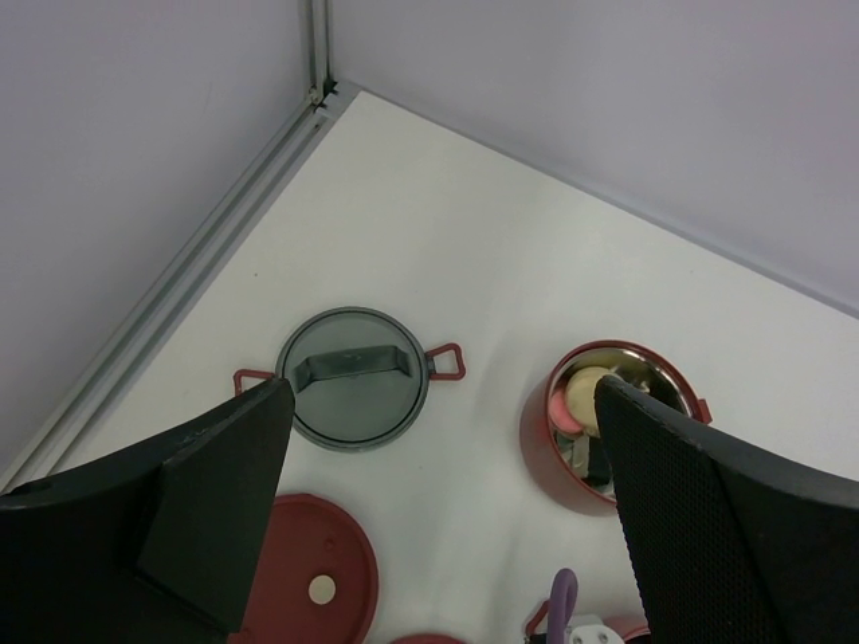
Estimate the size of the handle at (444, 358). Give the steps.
Physical span ~ 3.5 cm
Endpoints: (442, 345), (449, 380)
Span in the image = sqrt((449 - 442)**2 + (380 - 345)**2) = 36 px
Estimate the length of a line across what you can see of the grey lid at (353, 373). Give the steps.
Physical span ~ 13.9 cm
Endpoints: (335, 310), (375, 444)
Span in the image = sqrt((375 - 335)**2 + (444 - 310)**2) = 140 px
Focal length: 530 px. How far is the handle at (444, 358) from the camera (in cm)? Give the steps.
Distance from the camera = focal length * physical span / span in the image = 530 * 3.5 / 36 = 51.5 cm
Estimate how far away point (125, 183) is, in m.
0.455
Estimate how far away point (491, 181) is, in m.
0.645
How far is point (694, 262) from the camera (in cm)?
64.1
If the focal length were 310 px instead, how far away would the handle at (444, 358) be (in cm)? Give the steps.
Distance from the camera = focal length * physical span / span in the image = 310 * 3.5 / 36 = 30.1 cm
